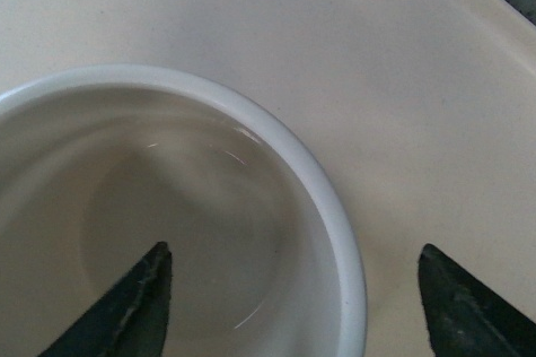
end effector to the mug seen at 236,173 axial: 6.9 centimeters
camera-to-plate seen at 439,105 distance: 17.7 centimeters
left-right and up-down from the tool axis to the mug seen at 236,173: 1.7 centimeters to the left; 2.2 centimeters down
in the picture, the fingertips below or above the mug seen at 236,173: below
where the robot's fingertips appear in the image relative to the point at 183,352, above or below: above
